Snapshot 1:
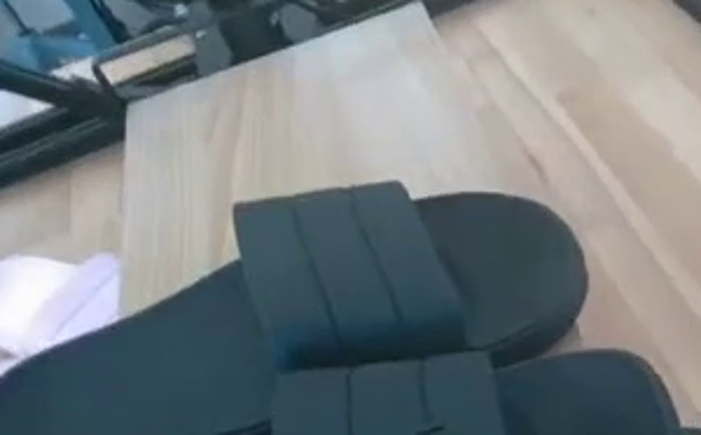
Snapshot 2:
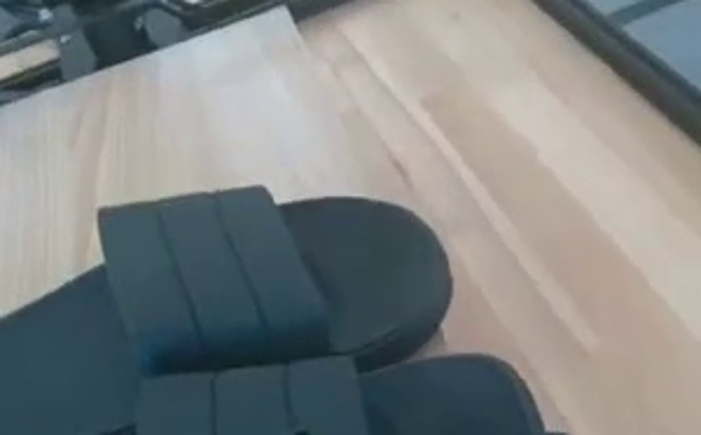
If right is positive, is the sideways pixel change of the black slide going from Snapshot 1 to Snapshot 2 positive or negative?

Negative

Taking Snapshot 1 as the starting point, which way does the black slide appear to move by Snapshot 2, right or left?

Left

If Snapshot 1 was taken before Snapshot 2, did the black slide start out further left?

No

